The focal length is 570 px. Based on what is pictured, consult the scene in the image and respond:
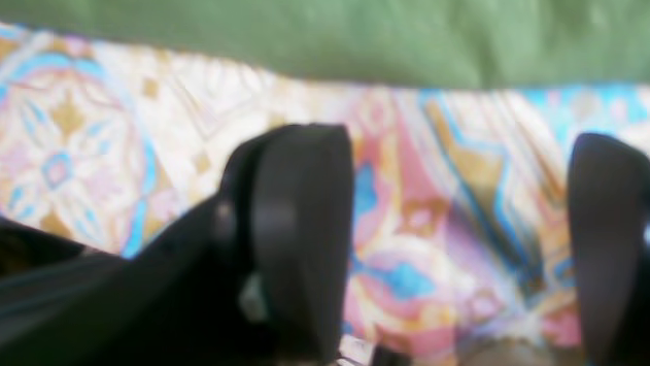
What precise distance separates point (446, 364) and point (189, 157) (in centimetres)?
11.6

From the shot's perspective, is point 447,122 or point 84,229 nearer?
point 447,122

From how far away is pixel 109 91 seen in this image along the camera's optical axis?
0.759ft

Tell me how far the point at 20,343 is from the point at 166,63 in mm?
161

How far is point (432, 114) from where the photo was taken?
17.2 centimetres

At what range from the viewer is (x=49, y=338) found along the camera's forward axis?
7.0 cm

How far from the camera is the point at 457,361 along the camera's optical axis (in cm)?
17.4

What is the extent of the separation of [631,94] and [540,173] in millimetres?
34

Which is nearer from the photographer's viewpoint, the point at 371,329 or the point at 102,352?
the point at 102,352

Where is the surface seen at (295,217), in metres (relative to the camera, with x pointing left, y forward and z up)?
(0.004, 0.087, -0.005)

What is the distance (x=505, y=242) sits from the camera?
16.4cm

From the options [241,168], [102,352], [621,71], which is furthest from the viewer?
[621,71]

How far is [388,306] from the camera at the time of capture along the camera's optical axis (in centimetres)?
18.4

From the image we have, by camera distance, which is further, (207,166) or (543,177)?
(207,166)

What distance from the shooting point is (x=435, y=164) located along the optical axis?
173 mm

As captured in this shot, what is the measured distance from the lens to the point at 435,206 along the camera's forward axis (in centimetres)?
17.3

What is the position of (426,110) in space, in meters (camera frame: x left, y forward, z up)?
(-0.032, 0.173, 0.022)

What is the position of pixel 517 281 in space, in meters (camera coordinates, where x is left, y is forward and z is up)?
(-0.058, 0.163, -0.030)

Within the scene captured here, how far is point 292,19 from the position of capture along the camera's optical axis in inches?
7.34

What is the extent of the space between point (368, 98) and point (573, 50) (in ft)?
0.213

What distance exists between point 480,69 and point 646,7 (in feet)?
0.158

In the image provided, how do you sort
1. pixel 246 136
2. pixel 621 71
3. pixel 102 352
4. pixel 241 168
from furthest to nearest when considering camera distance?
pixel 246 136 > pixel 621 71 > pixel 241 168 > pixel 102 352
